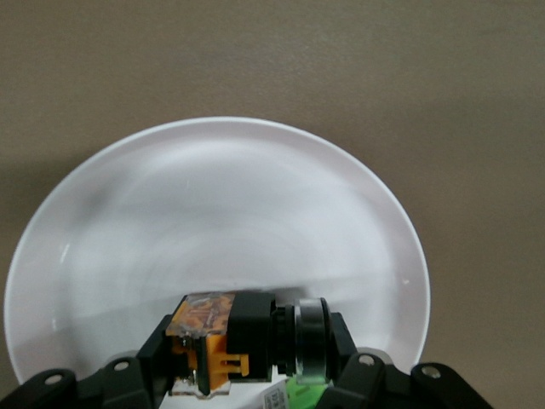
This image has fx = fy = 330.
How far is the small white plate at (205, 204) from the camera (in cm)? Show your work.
Real size ≈ 16.6 cm
Opposite edges: (15, 252), (418, 241)
Size in the image = √((418 - 15)² + (252 - 241)²) = 403 px
Distance from the camera = focal length · real size / size in the image = 330 · 16.6 / 403 = 13.6 cm
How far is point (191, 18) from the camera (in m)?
0.132
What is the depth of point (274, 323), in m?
0.133
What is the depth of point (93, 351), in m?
0.155
